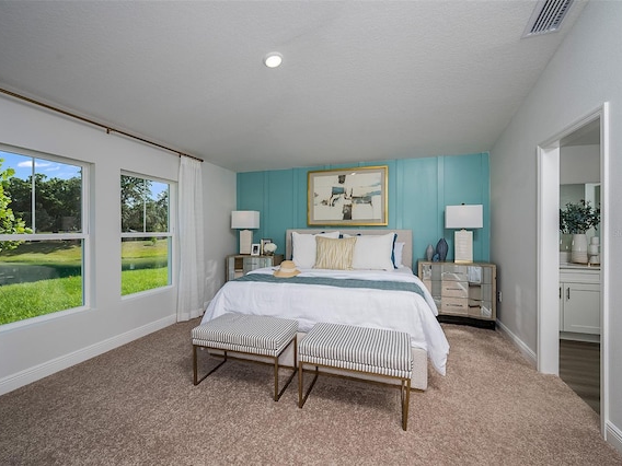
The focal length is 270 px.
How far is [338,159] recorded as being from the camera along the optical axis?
4361mm

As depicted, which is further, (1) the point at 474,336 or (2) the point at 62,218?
(1) the point at 474,336

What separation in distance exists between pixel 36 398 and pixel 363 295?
266 cm

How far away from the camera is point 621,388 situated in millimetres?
1488

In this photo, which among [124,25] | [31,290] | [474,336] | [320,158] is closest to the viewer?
[124,25]

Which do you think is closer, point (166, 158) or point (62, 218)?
point (62, 218)

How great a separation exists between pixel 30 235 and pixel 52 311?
2.52 ft

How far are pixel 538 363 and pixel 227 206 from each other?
4.68 meters

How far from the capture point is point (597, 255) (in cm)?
318

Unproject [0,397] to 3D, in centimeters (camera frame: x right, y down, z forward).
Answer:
(-239, 126, 196)

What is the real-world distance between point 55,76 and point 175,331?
2858 millimetres

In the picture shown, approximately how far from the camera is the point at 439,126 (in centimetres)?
308

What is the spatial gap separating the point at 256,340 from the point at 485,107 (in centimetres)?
300

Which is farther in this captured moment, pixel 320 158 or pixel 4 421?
pixel 320 158

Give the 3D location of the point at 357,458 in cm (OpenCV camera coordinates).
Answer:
(25, 123, 147)

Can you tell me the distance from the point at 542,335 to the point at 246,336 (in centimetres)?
248

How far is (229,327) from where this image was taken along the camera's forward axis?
2.17 m

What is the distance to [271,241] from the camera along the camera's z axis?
5.02 meters

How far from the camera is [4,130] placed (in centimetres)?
209

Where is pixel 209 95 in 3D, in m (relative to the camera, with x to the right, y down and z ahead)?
(-0.89, -1.20, 2.31)

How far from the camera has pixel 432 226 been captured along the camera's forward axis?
4.31 meters

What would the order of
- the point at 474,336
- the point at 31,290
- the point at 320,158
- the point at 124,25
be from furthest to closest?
the point at 320,158
the point at 474,336
the point at 31,290
the point at 124,25

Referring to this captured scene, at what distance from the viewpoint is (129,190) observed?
3295 mm
